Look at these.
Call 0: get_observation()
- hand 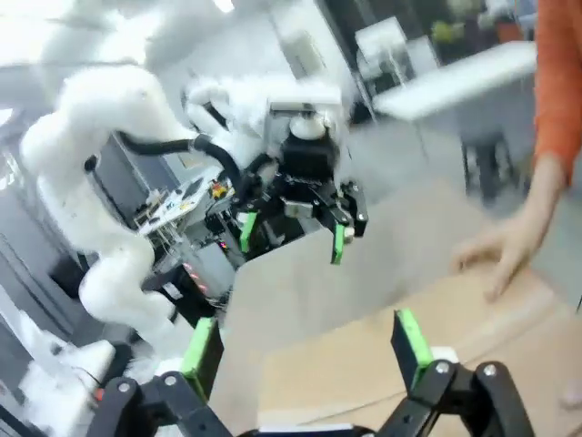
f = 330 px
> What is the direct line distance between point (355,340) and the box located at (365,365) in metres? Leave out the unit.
0.04
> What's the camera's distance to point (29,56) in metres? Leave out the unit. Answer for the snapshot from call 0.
2.00
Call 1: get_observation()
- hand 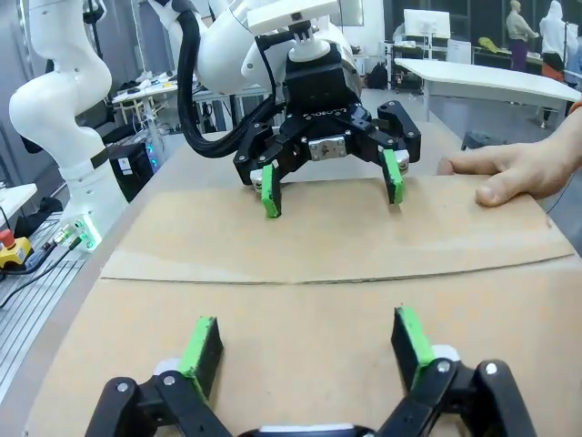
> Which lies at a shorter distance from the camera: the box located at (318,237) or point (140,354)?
point (140,354)
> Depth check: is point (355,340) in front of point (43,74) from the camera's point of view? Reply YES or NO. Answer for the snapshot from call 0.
YES
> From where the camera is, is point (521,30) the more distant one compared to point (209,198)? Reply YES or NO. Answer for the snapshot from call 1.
YES
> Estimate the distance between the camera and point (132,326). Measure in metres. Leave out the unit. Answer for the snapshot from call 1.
0.16
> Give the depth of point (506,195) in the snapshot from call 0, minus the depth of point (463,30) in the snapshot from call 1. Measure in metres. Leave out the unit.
-2.49
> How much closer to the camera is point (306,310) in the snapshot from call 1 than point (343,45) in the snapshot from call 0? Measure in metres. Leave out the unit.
4.55
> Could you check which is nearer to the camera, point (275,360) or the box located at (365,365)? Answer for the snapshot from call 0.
box located at (365,365)
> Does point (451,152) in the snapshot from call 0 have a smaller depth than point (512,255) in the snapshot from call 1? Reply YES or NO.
NO
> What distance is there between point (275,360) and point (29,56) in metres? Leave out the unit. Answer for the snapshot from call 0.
3.33
